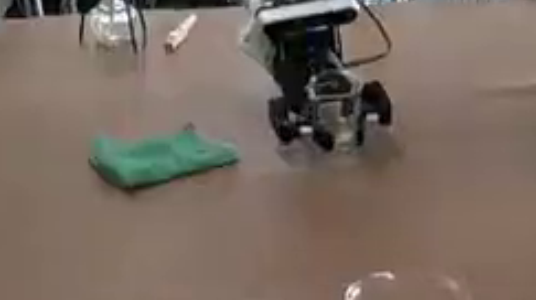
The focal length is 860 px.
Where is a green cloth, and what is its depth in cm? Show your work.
Pixel: (157, 159)
Endpoints: (93, 165), (236, 151)
Size in the image = sqrt((236 - 93)**2 + (165 - 151)**2) = 144 px
Actual size ~ 15.9 cm
Depth = focal length * actual size / size in the image = 860 * 15.9 / 144 = 95.0 cm
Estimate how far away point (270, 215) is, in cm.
85.3
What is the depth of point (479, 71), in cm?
123.8
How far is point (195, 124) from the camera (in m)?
1.073
